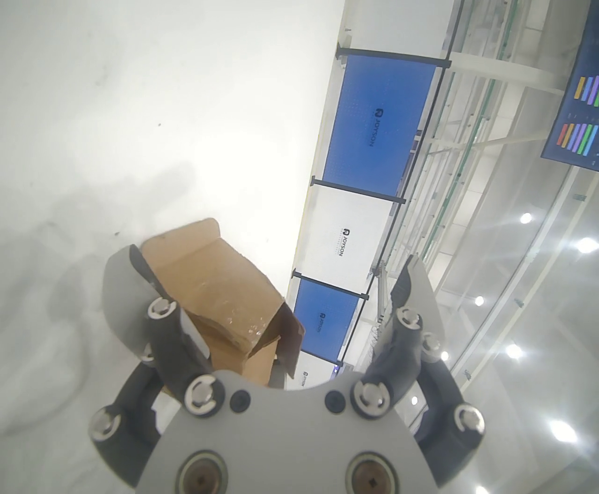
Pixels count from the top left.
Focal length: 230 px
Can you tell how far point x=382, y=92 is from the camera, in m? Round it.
2.51 m
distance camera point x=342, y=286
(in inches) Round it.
135 in
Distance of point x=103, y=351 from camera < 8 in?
Yes
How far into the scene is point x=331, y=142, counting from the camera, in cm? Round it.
292 cm
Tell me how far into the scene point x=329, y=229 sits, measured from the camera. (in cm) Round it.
327 cm
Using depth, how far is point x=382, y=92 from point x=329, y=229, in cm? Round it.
178 cm
